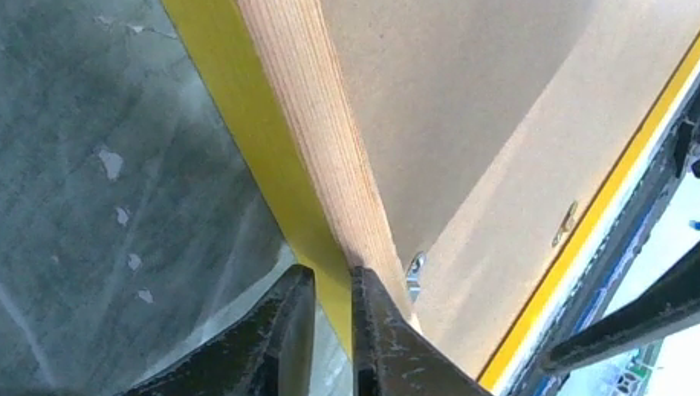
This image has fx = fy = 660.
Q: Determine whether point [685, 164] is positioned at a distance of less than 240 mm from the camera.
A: no
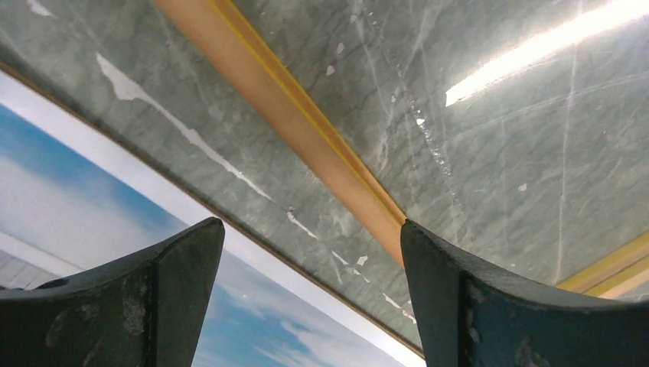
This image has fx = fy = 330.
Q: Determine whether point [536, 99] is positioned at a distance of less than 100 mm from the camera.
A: no
